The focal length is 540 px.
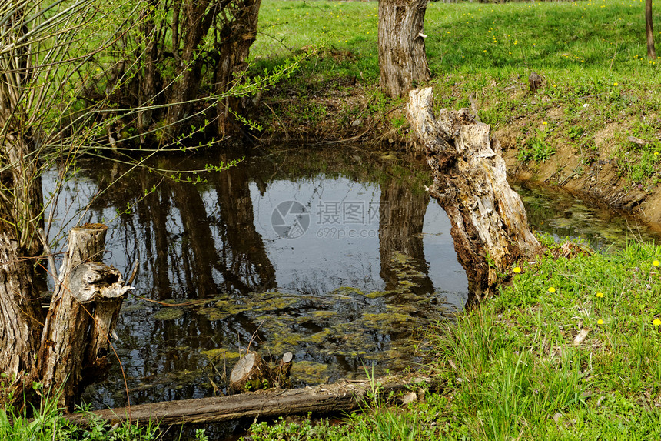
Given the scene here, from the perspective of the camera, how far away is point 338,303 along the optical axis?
530 centimetres

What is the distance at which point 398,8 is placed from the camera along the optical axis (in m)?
11.0

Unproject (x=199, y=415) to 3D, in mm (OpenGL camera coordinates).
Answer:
(-833, -1235, -3441)

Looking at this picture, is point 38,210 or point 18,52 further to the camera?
point 38,210

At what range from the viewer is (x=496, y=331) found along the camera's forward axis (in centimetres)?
409

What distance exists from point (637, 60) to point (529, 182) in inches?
167

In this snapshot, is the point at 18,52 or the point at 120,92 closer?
the point at 18,52

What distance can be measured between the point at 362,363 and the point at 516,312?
4.15ft

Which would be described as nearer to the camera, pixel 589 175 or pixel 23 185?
pixel 23 185

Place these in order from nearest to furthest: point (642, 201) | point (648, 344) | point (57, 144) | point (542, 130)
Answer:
point (648, 344) → point (57, 144) → point (642, 201) → point (542, 130)

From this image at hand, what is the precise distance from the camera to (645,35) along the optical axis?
1300 cm

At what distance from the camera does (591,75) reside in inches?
374

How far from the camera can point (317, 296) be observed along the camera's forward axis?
545cm

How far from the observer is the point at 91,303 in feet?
11.0

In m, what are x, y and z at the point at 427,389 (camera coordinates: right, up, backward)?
(0.66, -1.15, -3.70)

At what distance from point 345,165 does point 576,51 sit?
607 cm

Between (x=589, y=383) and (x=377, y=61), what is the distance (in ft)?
35.0

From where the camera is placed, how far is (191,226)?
7.32 meters

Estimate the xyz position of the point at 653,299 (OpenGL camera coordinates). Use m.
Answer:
(2.29, -0.56, -3.84)

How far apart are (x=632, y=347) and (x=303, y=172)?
6854 mm

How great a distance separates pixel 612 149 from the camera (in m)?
7.81

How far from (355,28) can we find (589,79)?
855cm

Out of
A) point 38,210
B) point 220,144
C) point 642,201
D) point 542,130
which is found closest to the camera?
point 38,210
